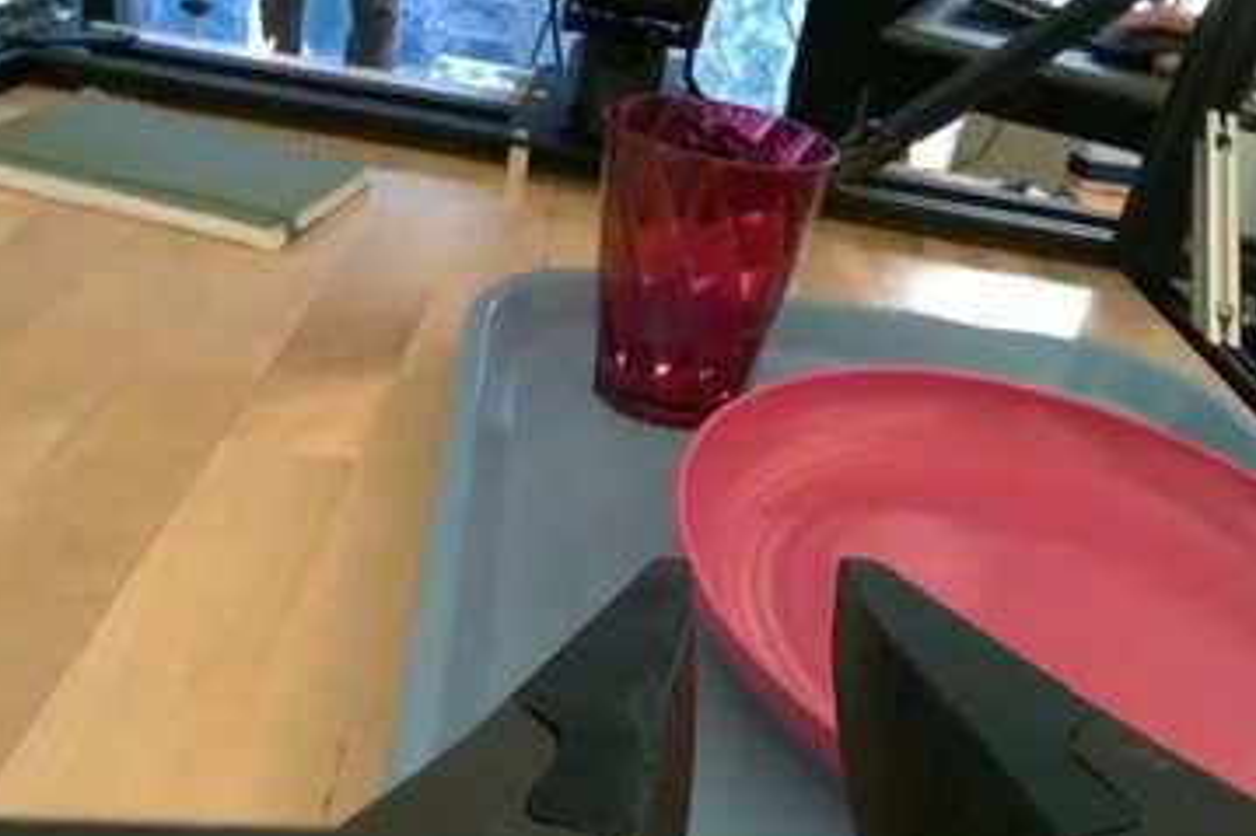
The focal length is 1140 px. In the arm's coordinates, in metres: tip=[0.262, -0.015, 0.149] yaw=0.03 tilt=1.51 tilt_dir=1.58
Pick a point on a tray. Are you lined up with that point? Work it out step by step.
Tray: pixel (554, 466)
Going straight down, the gripper lands: below the picture
Offset right in the picture ≈ -0.021 m
Offset up in the picture ≈ 0.294 m
Picture right, in the arm's axes = (cos(yaw), sin(yaw)) = (cos(0.03), sin(0.03)) = (1.000, 0.030)
Picture up, in the arm's axes = (-sin(yaw), cos(yaw)) = (-0.030, 1.000)
Move = offset right × picture right + offset up × picture up = -0.021 × (1.000, 0.030) + 0.294 × (-0.030, 1.000) = (-0.030, 0.293) m
Target = tip + move = (0.262, -0.015) + (-0.030, 0.293) = (0.232, 0.278) m
Length of the move = √((-0.030)² + 0.293²) = 0.295 m
Lined up (within 0.02 m)? 0.295 ≥ 0.02, so no
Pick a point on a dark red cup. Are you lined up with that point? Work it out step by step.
Dark red cup: pixel (718, 169)
Going straight down, the gripper lands: below the picture
Offset right in the picture ≈ 0.017 m
Offset up in the picture ≈ 0.310 m
Picture right, in the arm's axes = (cos(yaw), sin(yaw)) = (cos(0.03), sin(0.03)) = (1.000, 0.030)
Picture up, in the arm's axes = (-sin(yaw), cos(yaw)) = (-0.030, 1.000)
Move = offset right × picture right + offset up × picture up = 0.017 × (1.000, 0.030) + 0.310 × (-0.030, 1.000) = (0.008, 0.311) m
Target = tip + move = (0.262, -0.015) + (0.008, 0.311) = (0.270, 0.296) m
Length of the move = √(0.008² + 0.311²) = 0.311 m
Lined up (within 0.02 m)? 0.311 ≥ 0.02, so no
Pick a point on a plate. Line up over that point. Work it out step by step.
Plate: pixel (1121, 554)
Going straight down, the gripper lands: below the picture
Offset right in the picture ≈ 0.199 m
Offset up in the picture ≈ 0.284 m
Picture right, in the arm's axes = (cos(yaw), sin(yaw)) = (cos(0.03), sin(0.03)) = (1.000, 0.030)
Picture up, in the arm's axes = (-sin(yaw), cos(yaw)) = (-0.030, 1.000)
Move = offset right × picture right + offset up × picture up = 0.199 × (1.000, 0.030) + 0.284 × (-0.030, 1.000) = (0.190, 0.290) m
Target = tip + move = (0.262, -0.015) + (0.190, 0.290) = (0.452, 0.275) m
Length of the move = √(0.190² + 0.290²) = 0.347 m
Lined up before moving (within 0.02 m)? 0.347 ≥ 0.02, so no
